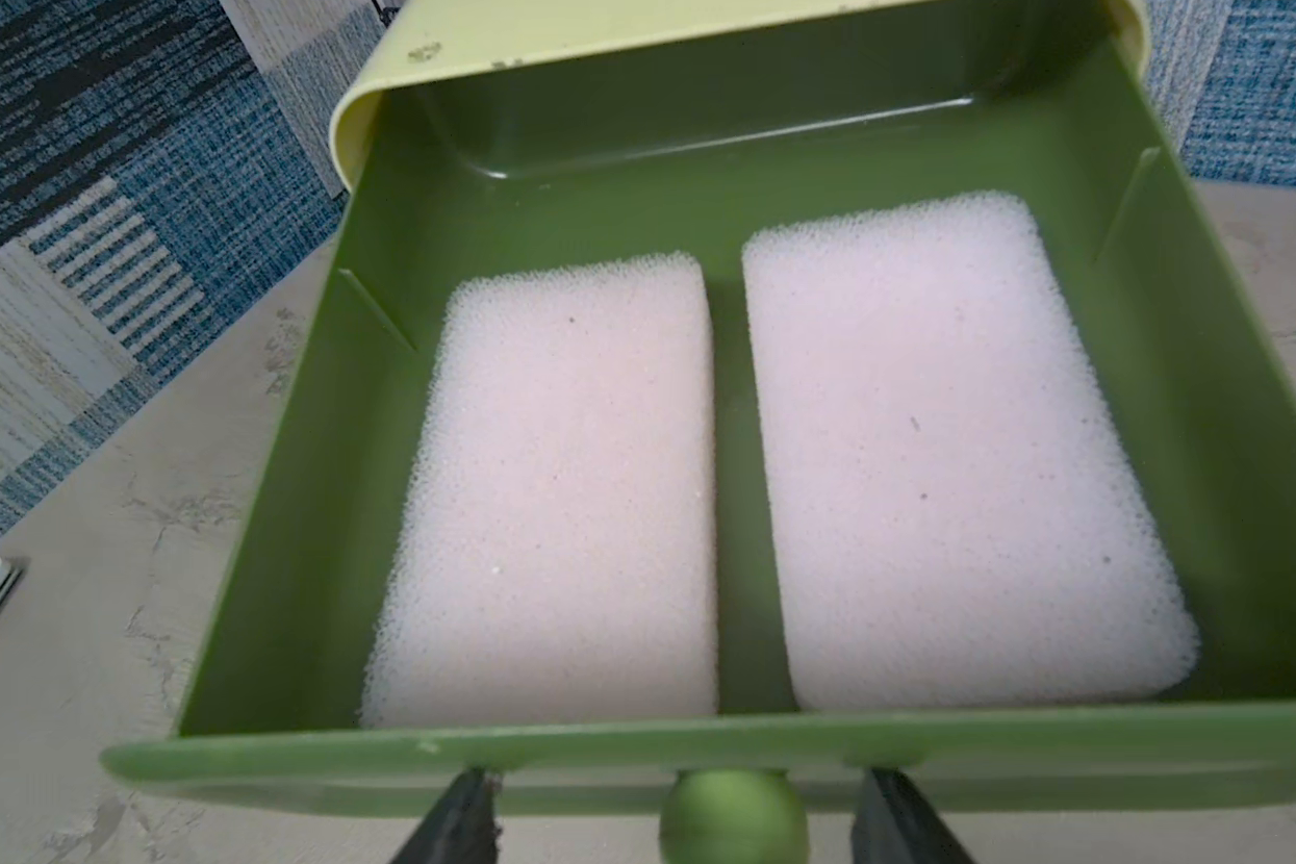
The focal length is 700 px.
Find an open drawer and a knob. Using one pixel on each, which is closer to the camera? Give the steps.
Open drawer: pixel (299, 501), depth ≈ 15.6 cm
Knob: pixel (733, 852), depth ≈ 9.9 cm
Compare the depths: 9.9 < 15.6
Closer to the camera: knob
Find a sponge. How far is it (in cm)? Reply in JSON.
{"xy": [557, 501], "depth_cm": 16.2}
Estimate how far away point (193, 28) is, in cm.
52.6
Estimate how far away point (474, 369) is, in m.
0.184
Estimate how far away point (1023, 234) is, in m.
0.166
